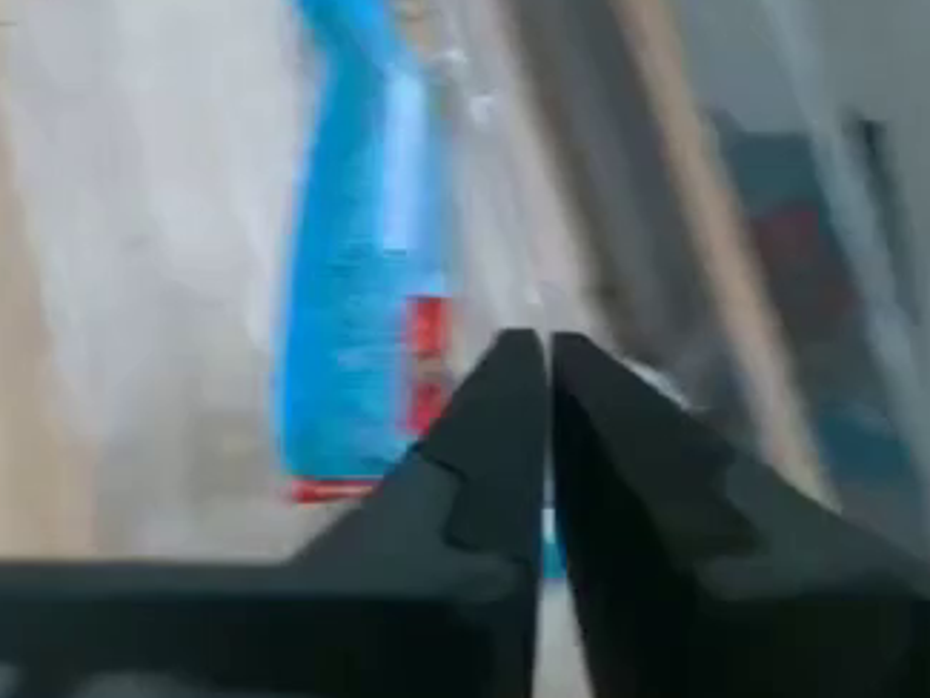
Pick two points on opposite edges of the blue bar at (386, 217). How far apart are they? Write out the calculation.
Real size ≈ 3.2 cm
Edge pixels: (297, 214), (443, 219)
Size in pixels = √((443 − 297)² + (219 − 214)²) = 146 px
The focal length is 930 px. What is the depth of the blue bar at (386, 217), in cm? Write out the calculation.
Depth = focal length × real size / size in pixels = 930 × 3.2 / 146 = 20.4 cm
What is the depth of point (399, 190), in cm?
19.7
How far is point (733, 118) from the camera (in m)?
0.22
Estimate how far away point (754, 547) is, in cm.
6.2
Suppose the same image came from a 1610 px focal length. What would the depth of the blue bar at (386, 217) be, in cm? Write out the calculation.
Depth = focal length × real size / size in pixels = 1610 × 3.2 / 146 = 35.3 cm
